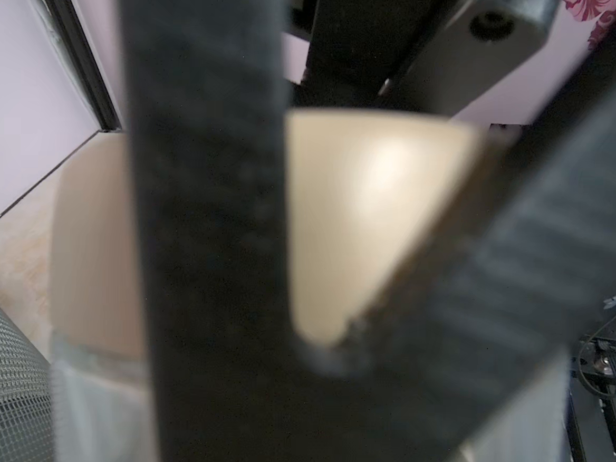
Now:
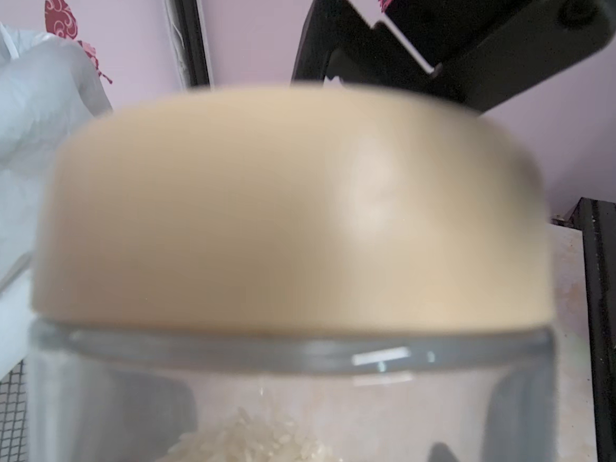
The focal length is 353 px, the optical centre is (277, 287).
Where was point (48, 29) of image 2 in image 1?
out of view
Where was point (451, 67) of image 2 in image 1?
moved
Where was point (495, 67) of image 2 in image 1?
moved
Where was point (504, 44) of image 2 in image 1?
moved
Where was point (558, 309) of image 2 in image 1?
hidden
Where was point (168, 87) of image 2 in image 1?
[42, 64]
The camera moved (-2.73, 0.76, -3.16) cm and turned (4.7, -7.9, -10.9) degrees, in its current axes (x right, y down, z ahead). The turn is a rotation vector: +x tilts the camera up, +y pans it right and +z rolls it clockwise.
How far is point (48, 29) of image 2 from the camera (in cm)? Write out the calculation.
In image 1: out of view, so can't triangulate
Estimated depth ~ 52.8 cm
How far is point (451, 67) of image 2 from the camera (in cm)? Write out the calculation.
In image 1: it moved, so can't triangulate
Estimated depth ~ 11.5 cm
